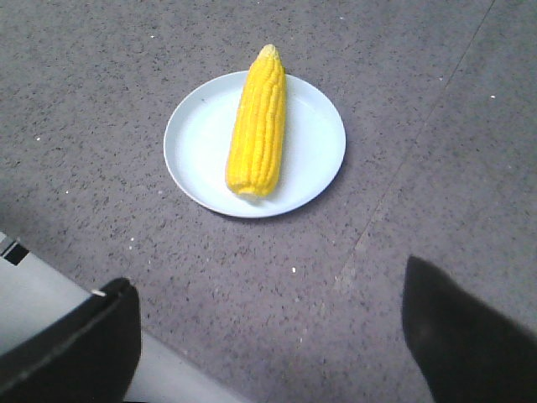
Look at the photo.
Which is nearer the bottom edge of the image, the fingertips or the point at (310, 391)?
The point at (310, 391) is nearer the bottom of the image than the fingertips.
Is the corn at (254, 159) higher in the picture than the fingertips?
Yes.
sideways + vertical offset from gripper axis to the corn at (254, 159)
Go 1.5 cm to the left and 3.3 cm down.
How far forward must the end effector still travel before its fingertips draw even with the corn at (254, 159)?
26.3 cm in the pointing direction.
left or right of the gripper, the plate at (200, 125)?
I'm going with left.
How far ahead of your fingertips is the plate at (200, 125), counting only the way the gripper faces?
Roughly 34.5 cm ahead of the tips.
